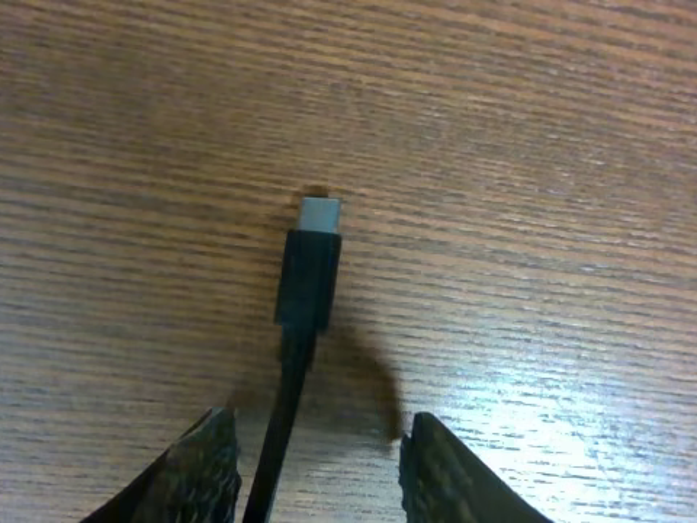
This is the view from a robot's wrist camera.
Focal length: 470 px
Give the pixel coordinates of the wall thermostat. No wall thermostat in this image
